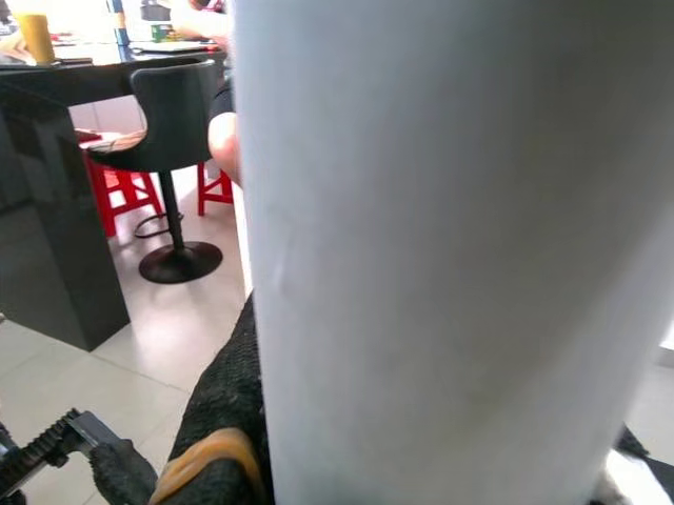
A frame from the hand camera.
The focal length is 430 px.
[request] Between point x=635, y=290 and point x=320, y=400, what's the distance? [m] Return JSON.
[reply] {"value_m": 0.038}
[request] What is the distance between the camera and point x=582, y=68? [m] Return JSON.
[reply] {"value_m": 0.036}
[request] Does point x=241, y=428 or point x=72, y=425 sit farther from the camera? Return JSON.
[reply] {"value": "point x=72, y=425"}
